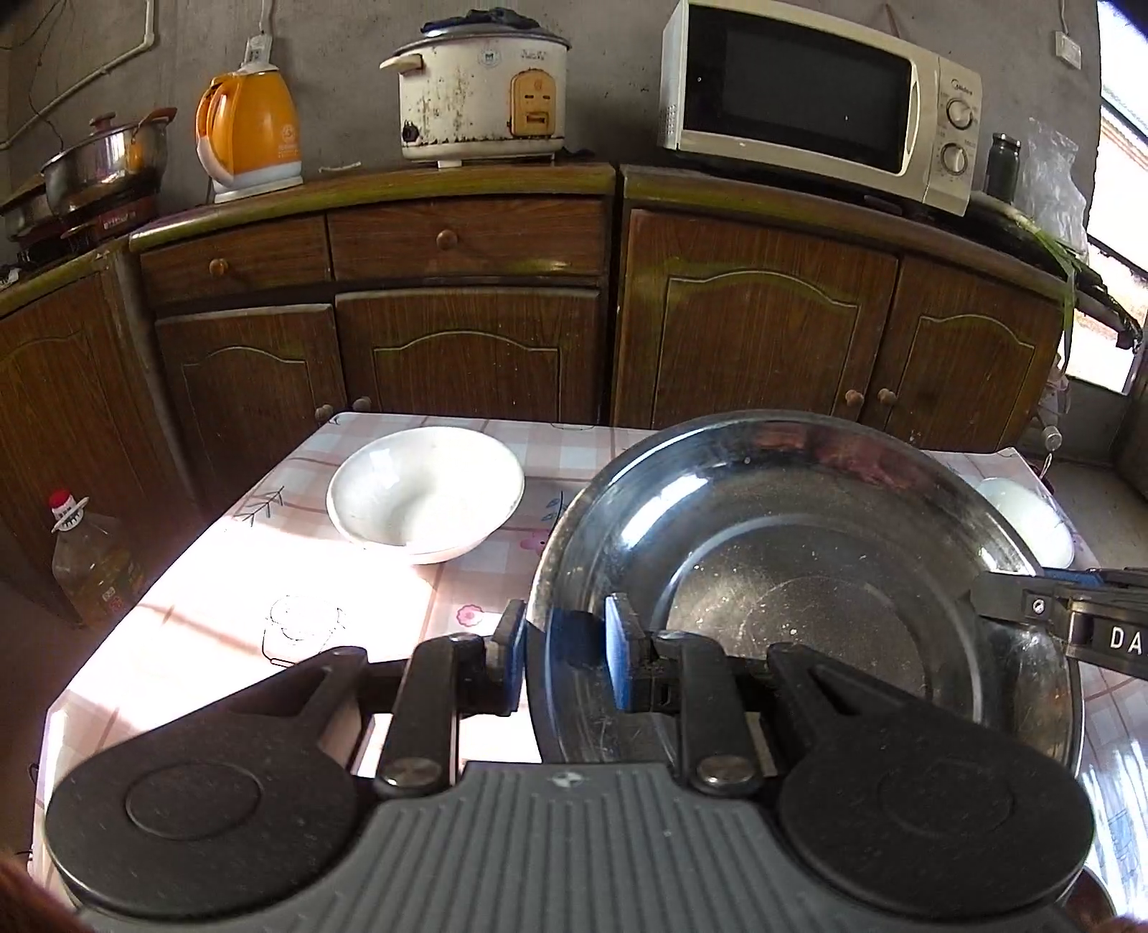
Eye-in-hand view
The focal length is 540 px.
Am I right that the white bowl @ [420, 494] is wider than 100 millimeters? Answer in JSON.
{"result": true}
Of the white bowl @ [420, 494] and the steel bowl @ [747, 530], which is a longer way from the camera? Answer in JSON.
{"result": "white bowl"}
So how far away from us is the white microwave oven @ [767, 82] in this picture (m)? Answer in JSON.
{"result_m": 0.518}
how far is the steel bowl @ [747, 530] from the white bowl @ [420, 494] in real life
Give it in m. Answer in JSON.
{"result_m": 0.317}
